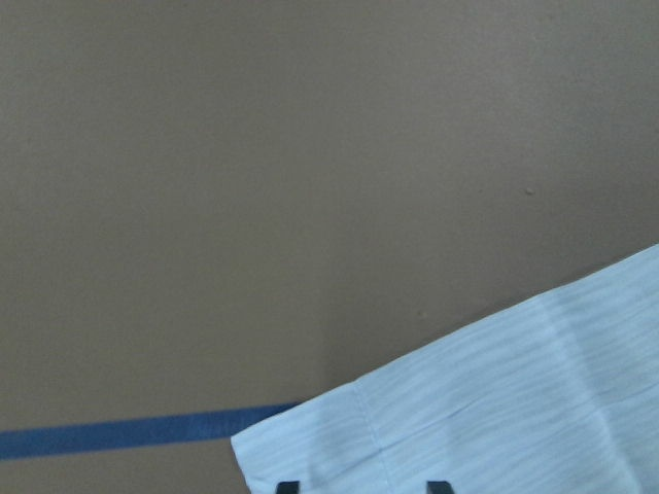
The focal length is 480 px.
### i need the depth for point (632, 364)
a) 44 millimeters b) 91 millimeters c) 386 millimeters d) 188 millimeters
d)

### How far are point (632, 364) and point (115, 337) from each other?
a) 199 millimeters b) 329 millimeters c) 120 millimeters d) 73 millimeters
a)

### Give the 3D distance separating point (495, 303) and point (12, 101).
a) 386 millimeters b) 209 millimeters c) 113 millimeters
b)

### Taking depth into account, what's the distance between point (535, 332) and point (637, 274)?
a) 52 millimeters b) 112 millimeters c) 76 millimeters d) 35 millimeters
a)

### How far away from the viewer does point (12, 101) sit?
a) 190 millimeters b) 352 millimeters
a)

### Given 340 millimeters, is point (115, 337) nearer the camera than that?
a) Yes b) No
a)

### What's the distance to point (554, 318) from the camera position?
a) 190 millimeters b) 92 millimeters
a)

